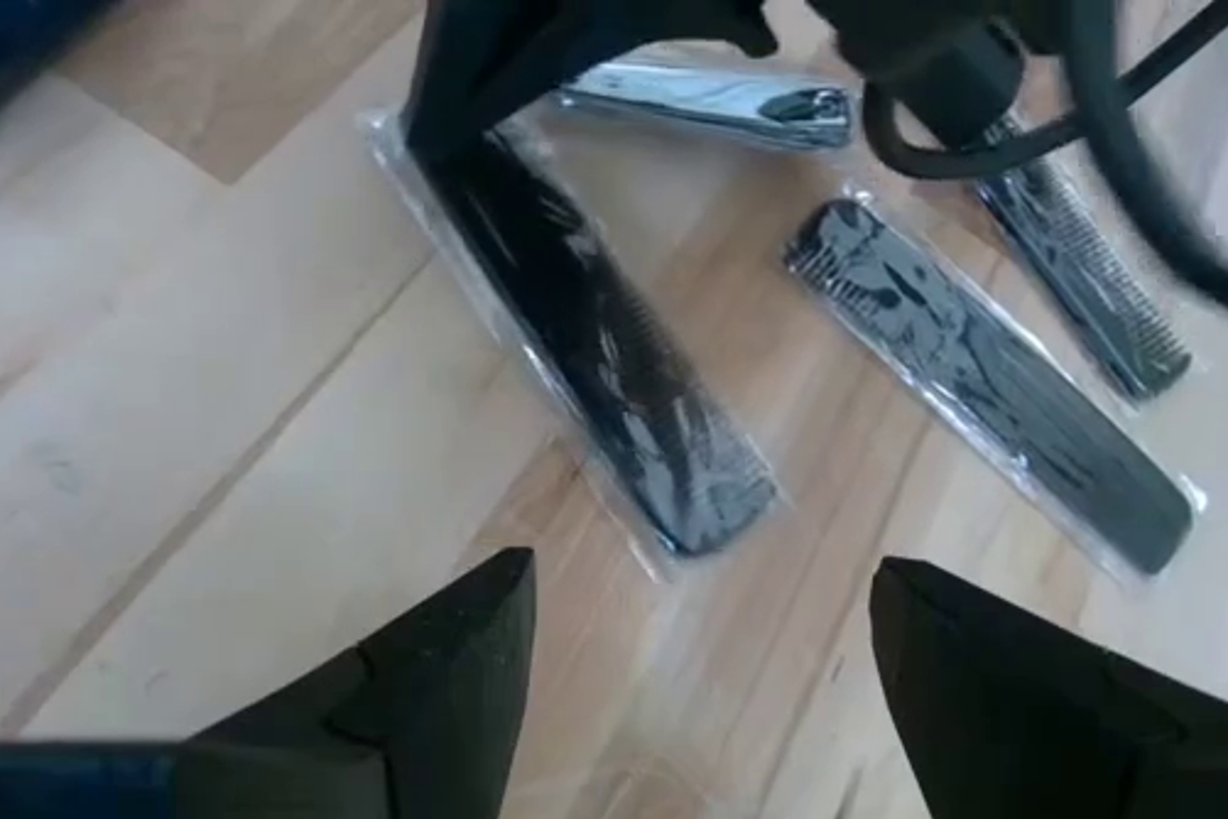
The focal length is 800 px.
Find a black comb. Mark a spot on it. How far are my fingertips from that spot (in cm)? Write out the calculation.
Where the fingertips would meet: at (705, 580), depth ≈ 10.9 cm
Black comb: at (989, 381), depth ≈ 20.7 cm
Ahead = object depth - fingertip depth = 20.7 - 10.9 = 9.8 cm
Right of the fingertips ≈ 8.4 cm
Down from the fingertips ≈ -3.5 cm
Total distance = √(ahead² + right² + down²) = √(9.8² + 8.4² + (-3.5)²) = 13.4 cm
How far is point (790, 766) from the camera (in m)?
0.161
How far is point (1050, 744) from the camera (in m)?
0.068
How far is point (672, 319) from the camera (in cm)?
18.9
